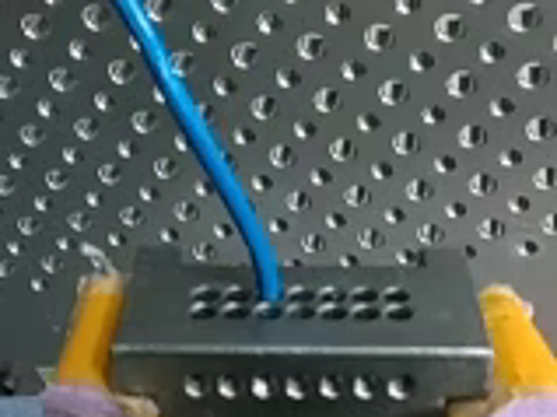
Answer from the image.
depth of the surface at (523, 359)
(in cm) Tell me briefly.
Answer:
12.1 centimetres from the camera.
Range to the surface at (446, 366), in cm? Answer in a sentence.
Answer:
I'd estimate 11.4 centimetres.
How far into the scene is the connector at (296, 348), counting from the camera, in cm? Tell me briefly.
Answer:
Around 11.4 centimetres.
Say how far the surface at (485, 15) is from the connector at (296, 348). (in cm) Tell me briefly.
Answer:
Somewhere around 19.3 centimetres.
